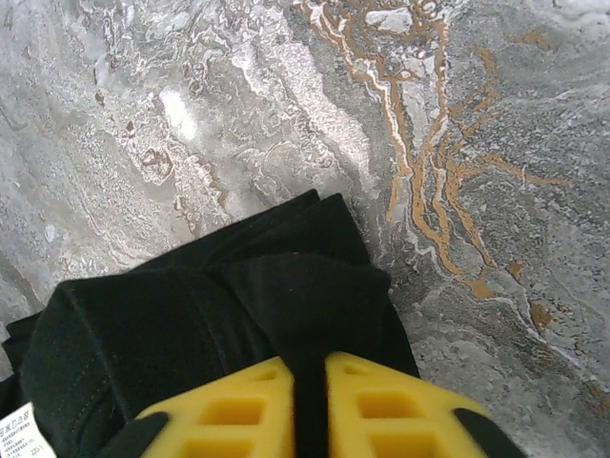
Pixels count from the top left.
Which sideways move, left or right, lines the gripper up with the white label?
Left

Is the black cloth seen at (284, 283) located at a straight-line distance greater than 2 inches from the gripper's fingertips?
No

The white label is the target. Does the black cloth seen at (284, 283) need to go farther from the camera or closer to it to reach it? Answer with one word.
Farther

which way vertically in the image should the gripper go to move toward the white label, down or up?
Down

